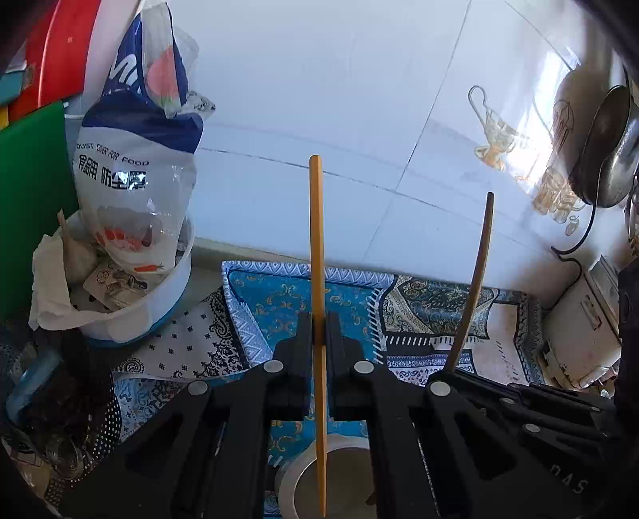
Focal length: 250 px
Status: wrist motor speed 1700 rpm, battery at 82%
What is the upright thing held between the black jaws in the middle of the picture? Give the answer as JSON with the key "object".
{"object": "wooden chopstick"}
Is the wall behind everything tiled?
Yes, it's tiled.
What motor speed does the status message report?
1700 rpm
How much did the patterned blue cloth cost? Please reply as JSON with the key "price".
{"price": "can't tell from the photo"}
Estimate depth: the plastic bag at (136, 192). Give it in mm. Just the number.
139
